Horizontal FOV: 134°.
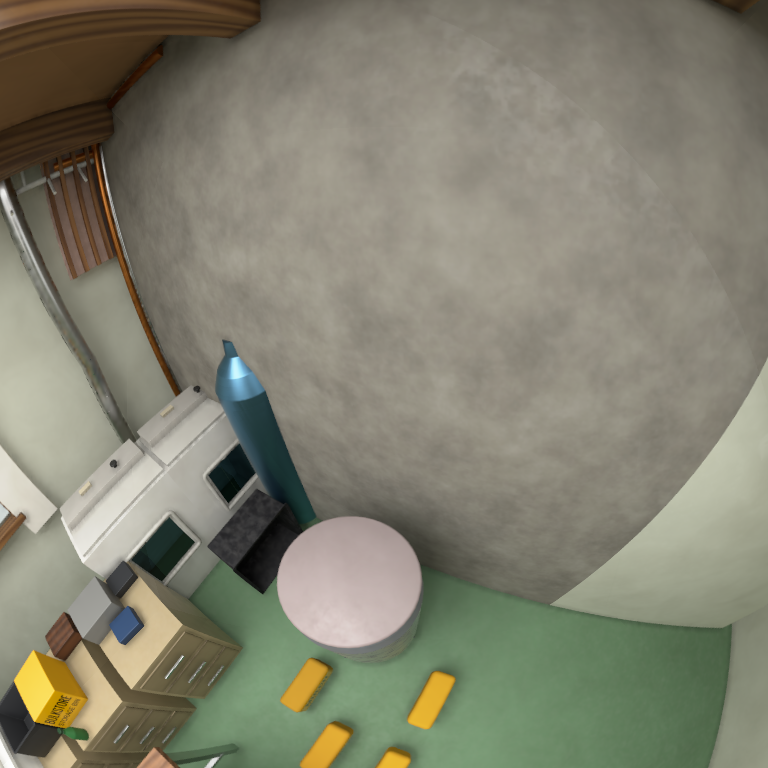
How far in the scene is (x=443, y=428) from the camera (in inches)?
43.21

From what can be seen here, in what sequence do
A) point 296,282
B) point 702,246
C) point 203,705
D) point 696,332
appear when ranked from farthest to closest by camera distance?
point 203,705
point 296,282
point 696,332
point 702,246

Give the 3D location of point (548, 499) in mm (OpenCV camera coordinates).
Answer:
(611, 429, 1061)

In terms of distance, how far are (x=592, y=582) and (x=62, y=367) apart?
331.4 cm

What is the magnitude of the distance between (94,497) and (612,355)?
2.368m

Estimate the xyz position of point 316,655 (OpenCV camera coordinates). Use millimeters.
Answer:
(-409, 1646, 1479)

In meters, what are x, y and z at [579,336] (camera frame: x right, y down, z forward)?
(0.474, -0.115, 0.692)

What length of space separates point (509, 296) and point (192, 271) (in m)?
1.315

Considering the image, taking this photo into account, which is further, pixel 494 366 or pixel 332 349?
pixel 332 349

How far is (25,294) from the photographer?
100.1 cm

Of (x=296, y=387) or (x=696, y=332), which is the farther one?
(x=296, y=387)

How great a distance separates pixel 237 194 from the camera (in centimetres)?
89.4

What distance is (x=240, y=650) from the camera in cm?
145.1

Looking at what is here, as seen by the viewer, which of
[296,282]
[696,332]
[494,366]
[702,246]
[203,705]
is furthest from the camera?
[203,705]

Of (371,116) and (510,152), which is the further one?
(371,116)

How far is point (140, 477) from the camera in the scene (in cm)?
143.3

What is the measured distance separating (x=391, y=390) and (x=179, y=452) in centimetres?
133.2

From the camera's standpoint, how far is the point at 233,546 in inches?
63.81

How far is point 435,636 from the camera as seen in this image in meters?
1.558

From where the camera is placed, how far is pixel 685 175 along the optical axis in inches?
13.96

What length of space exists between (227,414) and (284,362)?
0.535 metres

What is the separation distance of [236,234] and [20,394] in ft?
5.739

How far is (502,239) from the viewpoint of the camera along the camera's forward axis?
654mm
